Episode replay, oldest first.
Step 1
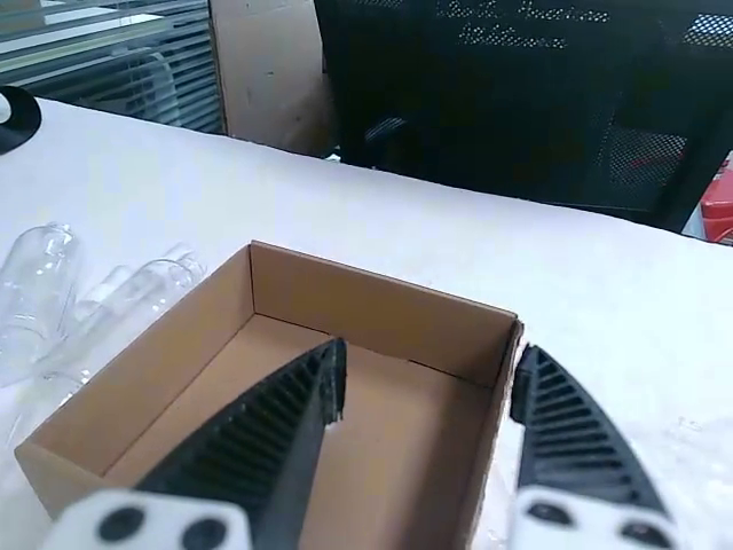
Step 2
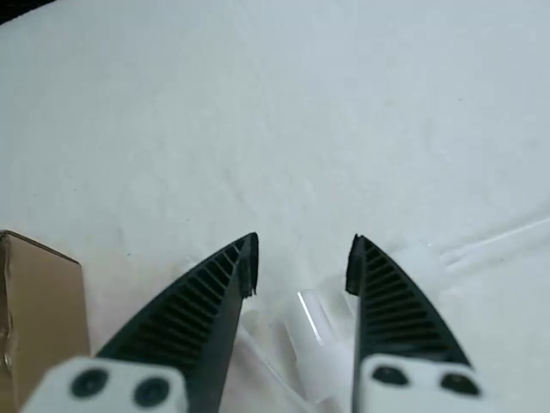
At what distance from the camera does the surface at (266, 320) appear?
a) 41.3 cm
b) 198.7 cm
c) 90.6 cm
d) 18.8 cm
d
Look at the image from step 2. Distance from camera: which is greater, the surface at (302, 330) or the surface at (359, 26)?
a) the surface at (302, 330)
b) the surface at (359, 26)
b
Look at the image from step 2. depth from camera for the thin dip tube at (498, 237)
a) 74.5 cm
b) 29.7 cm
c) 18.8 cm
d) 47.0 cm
c
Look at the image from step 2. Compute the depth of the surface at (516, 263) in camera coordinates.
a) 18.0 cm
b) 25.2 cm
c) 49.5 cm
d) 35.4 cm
a
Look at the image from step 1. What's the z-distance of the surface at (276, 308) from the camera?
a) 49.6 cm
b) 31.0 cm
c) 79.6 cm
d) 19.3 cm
b
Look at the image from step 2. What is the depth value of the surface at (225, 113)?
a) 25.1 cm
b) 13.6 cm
a
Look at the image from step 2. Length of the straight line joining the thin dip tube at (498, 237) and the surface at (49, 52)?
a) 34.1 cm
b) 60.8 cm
a
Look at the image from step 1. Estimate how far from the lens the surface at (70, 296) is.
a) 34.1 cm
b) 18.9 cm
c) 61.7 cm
a
